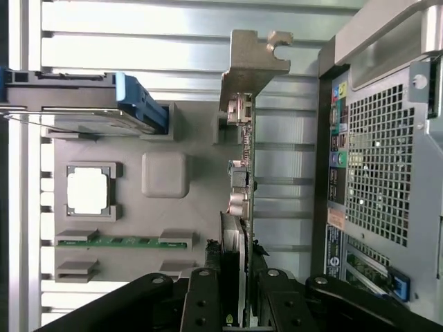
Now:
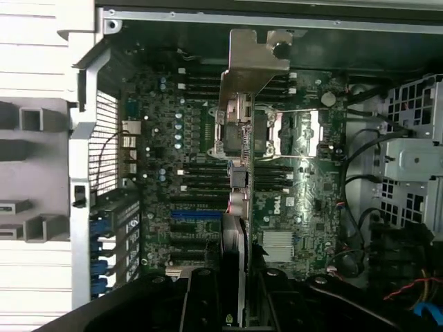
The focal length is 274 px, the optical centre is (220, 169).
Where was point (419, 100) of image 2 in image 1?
out of view
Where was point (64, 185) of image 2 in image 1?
hidden
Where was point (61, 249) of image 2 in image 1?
hidden
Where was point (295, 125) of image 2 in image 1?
out of view
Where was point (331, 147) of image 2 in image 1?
out of view
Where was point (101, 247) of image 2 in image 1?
hidden
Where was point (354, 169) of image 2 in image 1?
out of view
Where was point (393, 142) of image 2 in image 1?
out of view
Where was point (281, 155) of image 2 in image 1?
out of view
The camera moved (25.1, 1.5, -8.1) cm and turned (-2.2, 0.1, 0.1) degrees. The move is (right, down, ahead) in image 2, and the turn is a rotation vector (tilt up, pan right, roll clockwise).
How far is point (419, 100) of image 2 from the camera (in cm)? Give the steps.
Match in image 1: out of view, so can't triangulate
Depth by eye ≈ 32.6 cm
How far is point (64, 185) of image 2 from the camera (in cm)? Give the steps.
Match in image 1: hidden, so can't triangulate
Depth by eye ≈ 39.4 cm
